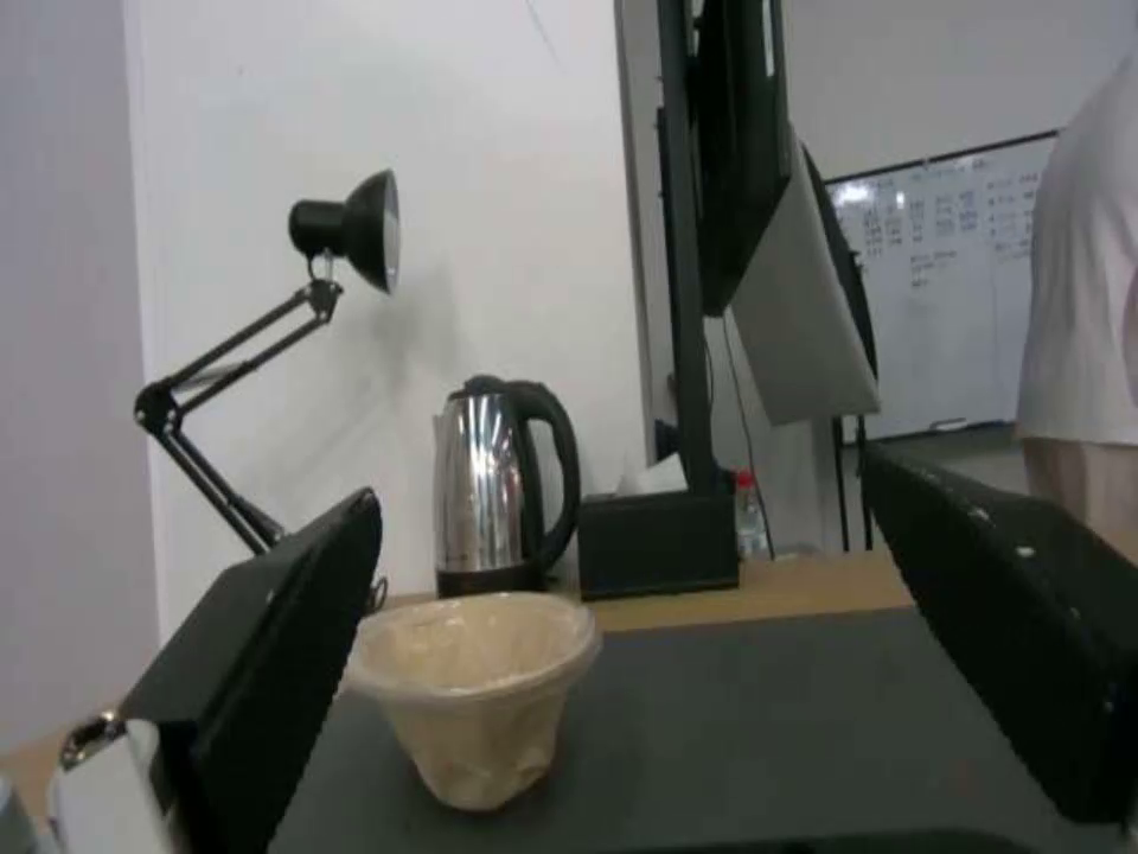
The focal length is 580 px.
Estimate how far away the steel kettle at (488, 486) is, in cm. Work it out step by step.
Physical size: about 19.7 cm
Edge pixels: (434, 486), (580, 486)
Size in pixels = 580 - 434 = 146 px
Depth = focal length * physical size / size in pixels = 580 * 19.7 / 146 = 78.3 cm
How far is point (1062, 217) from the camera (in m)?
1.161
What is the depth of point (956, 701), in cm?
38.4
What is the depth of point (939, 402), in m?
2.473
